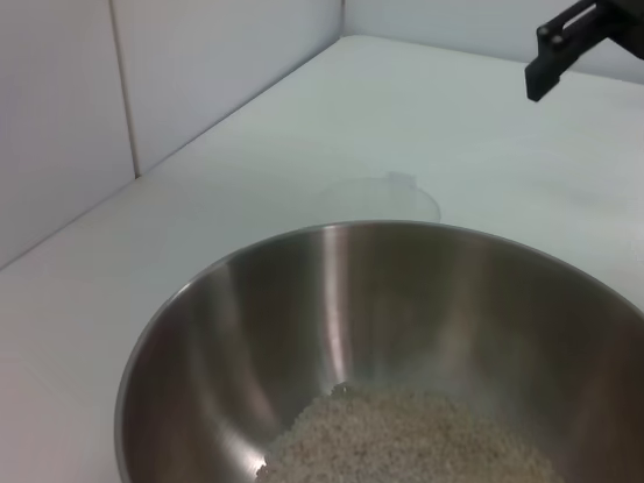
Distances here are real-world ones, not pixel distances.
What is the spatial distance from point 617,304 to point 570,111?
15.72 inches

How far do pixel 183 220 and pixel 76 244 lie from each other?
7.7 cm

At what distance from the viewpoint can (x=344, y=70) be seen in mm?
766

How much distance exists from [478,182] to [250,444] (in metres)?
0.318

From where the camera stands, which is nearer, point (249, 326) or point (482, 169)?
point (249, 326)

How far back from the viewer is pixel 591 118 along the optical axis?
67.9 centimetres

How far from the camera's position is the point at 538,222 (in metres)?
0.530

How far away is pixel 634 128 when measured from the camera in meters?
0.661

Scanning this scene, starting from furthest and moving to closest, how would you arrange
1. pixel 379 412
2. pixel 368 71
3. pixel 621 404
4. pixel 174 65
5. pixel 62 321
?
pixel 368 71 > pixel 174 65 > pixel 62 321 > pixel 379 412 > pixel 621 404

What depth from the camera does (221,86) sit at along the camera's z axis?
2.128ft

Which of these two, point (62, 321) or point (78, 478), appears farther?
point (62, 321)

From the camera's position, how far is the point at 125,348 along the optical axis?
0.412m

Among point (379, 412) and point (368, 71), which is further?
point (368, 71)

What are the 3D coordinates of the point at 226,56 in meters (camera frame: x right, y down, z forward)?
(-0.086, -0.167, 0.641)

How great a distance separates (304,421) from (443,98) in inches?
17.30

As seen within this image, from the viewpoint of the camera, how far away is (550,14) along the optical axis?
75.8 centimetres

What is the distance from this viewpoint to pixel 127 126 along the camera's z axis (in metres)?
0.543

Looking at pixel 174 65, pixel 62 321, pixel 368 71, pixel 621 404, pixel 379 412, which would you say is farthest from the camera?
pixel 368 71

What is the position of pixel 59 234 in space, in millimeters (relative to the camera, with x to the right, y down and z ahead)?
(-186, -5, 504)

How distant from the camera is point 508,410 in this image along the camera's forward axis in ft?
1.203

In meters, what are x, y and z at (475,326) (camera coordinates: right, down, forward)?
(0.082, 0.046, 0.383)

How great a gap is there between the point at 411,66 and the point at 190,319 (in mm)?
533

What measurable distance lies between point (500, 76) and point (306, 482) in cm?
54.8
